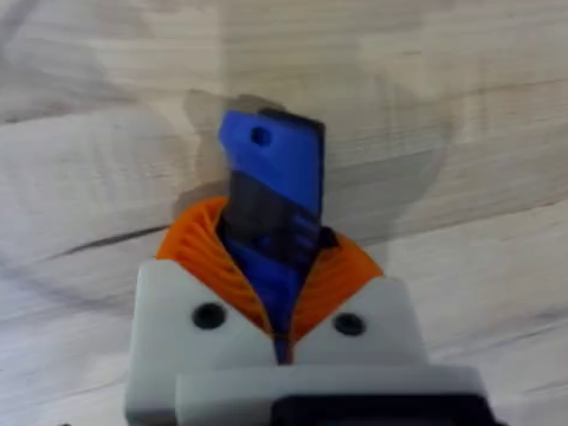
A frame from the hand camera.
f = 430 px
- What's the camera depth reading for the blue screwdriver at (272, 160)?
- 17.0cm
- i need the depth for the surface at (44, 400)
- 22.0cm
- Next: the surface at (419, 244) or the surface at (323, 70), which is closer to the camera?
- the surface at (323, 70)
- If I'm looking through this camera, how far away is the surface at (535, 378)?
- 30.3cm
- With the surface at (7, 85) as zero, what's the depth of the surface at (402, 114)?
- 4.5cm
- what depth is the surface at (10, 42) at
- 16.1cm
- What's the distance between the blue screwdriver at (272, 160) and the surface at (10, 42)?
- 11.0cm
